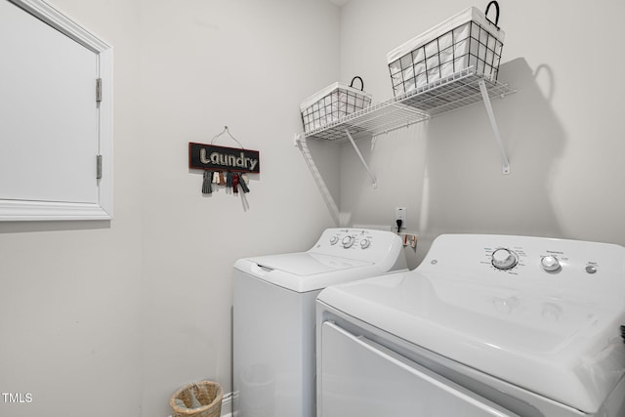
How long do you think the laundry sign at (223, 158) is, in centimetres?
33 centimetres.

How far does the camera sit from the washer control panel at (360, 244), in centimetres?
156 centimetres from the camera.

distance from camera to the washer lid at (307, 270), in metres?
The washer lid at (307, 270) sits about 1.29 metres away.

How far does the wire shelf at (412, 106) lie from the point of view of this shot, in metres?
About 1.51 metres.

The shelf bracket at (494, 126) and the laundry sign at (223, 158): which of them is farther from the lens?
The laundry sign is the farther one.

